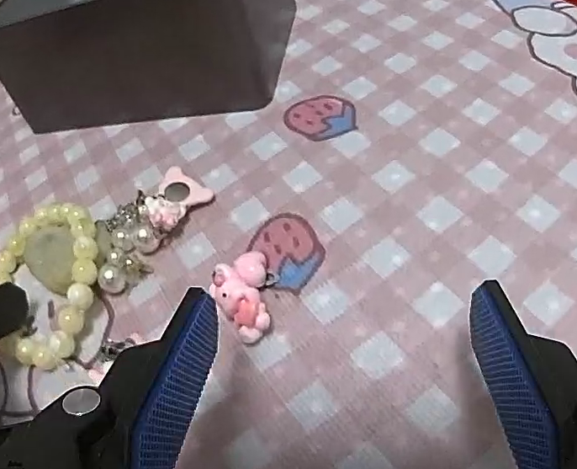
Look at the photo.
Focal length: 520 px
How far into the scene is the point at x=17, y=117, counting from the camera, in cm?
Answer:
roughly 28.1 centimeters
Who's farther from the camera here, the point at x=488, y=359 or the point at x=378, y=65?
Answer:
the point at x=378, y=65
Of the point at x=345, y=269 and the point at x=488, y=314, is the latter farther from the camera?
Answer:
nope
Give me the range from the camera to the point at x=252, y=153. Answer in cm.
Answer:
roughly 21.3 centimeters
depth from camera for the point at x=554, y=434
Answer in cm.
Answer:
roughly 6.9 centimeters
